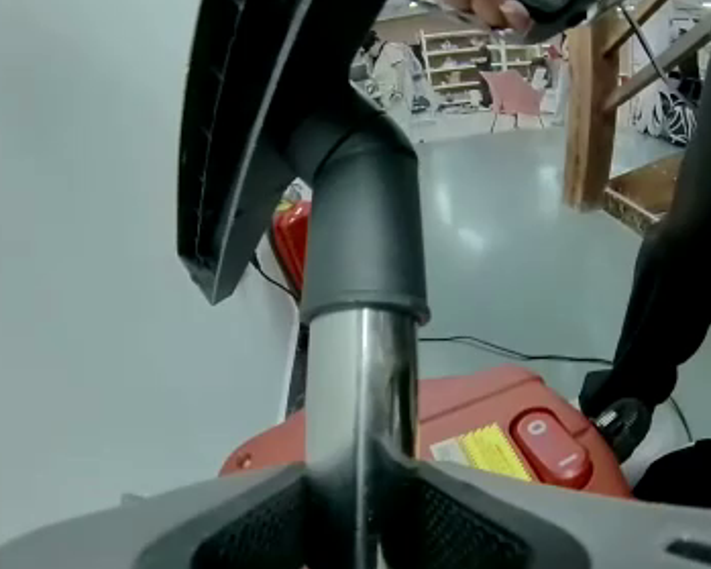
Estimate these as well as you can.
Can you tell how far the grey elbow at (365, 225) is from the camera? 107 mm
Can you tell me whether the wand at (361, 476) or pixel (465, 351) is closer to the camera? the wand at (361, 476)
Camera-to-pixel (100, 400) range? 223 mm
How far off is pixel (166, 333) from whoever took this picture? 339 mm
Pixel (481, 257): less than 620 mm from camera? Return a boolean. false
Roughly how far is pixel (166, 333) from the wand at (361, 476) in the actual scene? 344 mm
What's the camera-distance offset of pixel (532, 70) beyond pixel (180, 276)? 2175 mm
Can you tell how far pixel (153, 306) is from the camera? 331 mm
